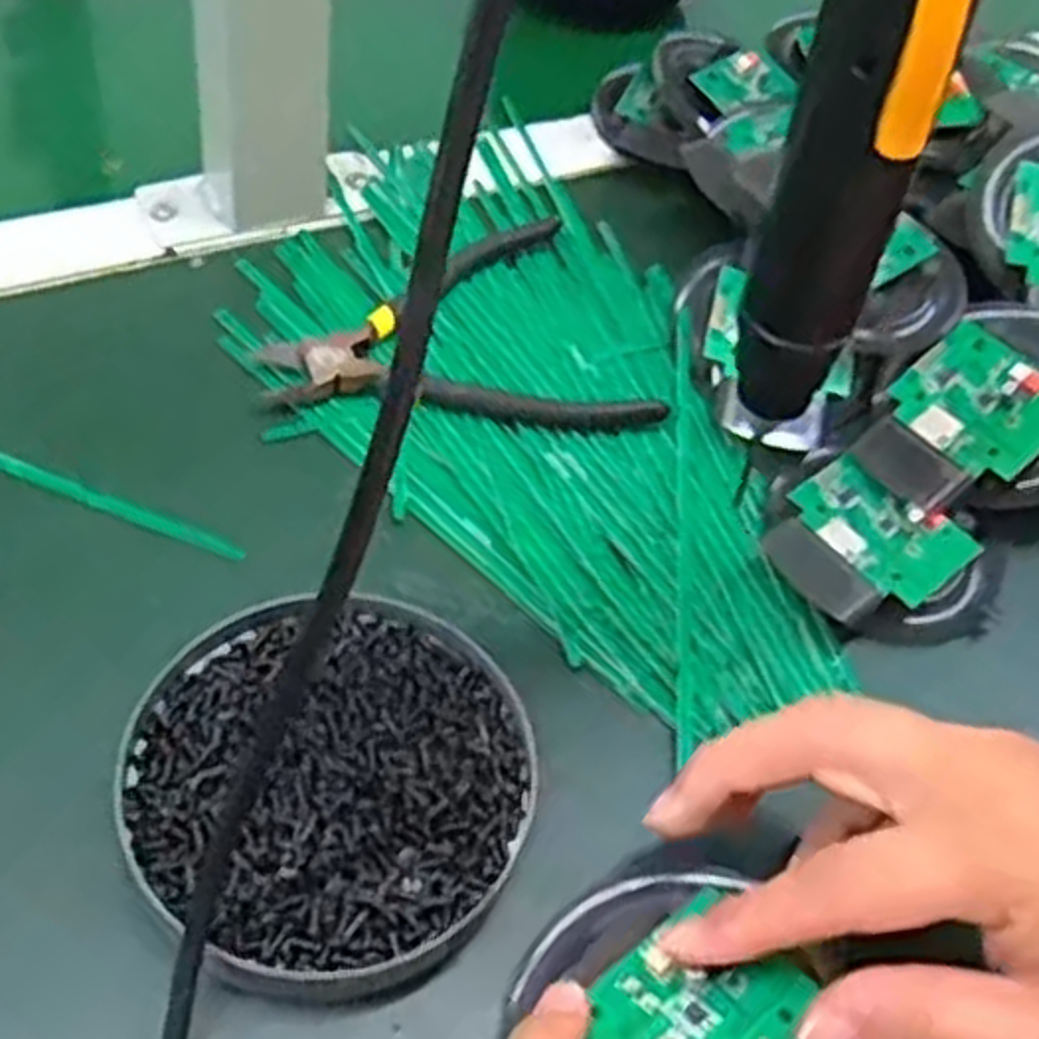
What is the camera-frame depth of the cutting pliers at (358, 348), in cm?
49.1
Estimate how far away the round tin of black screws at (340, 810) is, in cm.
36.1
